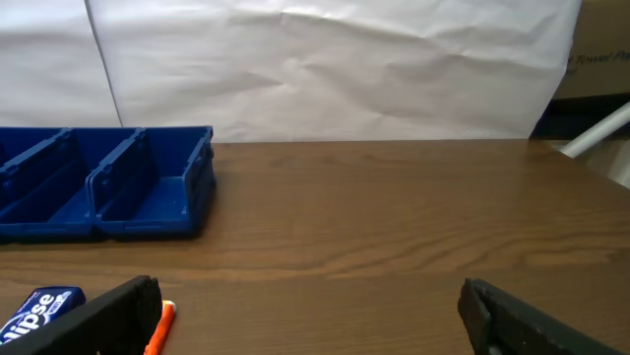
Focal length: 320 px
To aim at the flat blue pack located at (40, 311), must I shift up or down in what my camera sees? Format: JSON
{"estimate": "down"}
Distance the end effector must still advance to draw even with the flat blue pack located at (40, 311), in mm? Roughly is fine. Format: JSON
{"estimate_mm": 93}
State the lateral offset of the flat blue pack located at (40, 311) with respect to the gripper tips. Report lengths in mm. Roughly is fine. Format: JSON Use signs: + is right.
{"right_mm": -213}
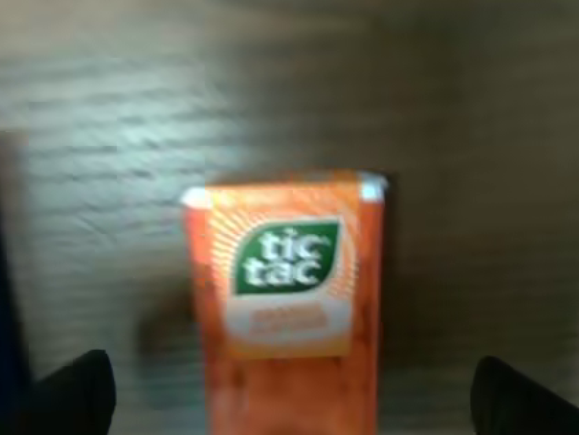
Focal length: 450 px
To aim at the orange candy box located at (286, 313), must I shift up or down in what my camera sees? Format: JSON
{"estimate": "up"}
